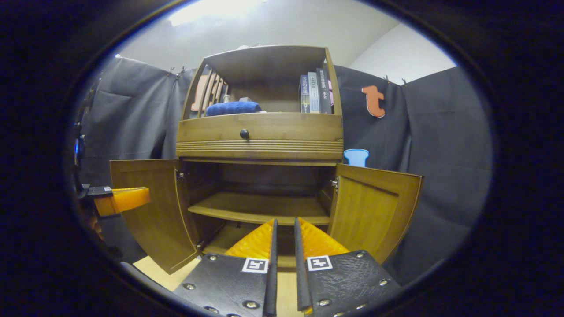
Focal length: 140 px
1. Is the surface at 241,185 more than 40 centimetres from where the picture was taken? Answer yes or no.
Yes
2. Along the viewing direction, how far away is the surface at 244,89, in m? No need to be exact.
It's roughly 0.74 metres from the lens.
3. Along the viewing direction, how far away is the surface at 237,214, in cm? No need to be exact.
About 44 centimetres.
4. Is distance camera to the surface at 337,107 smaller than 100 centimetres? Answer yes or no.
Yes
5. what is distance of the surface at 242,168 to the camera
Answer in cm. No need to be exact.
Estimated at 71 centimetres.
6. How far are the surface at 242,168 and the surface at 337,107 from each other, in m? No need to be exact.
About 0.56 metres, straight-line.
